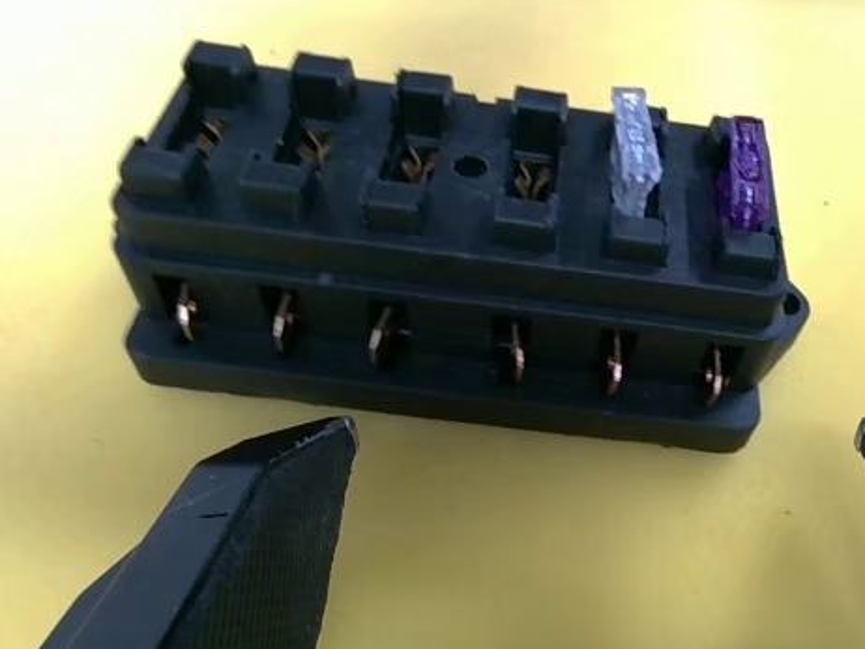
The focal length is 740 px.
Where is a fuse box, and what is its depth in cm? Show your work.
Pixel: (455, 255)
Edges: (112, 204), (794, 287)
Apparent span = √((794 − 112)² + (287 − 204)²) = 687 px
Actual span ≈ 8.9 cm
Depth = focal length × actual span ÷ apparent span = 740 × 8.9 ÷ 687 = 9.6 cm
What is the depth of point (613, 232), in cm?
9.3
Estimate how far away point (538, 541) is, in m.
0.102
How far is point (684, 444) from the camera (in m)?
0.111
